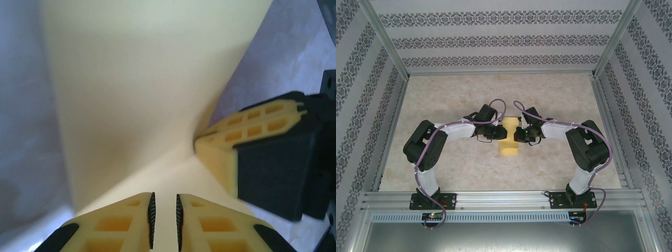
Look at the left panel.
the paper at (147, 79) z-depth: 0.118 m.
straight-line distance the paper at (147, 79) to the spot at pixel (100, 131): 0.040 m.
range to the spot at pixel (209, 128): 0.145 m.
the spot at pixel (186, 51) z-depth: 0.132 m.
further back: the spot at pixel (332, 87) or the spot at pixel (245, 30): The spot at pixel (245, 30).
